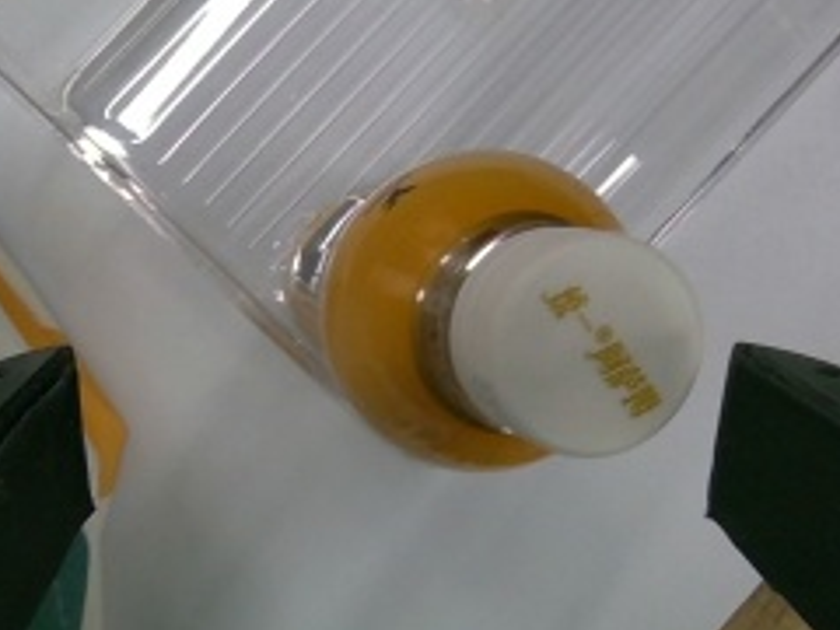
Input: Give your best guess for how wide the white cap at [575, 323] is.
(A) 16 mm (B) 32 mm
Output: B
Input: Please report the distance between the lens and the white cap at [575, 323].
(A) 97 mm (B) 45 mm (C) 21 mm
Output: A
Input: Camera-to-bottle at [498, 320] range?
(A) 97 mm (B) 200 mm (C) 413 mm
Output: A
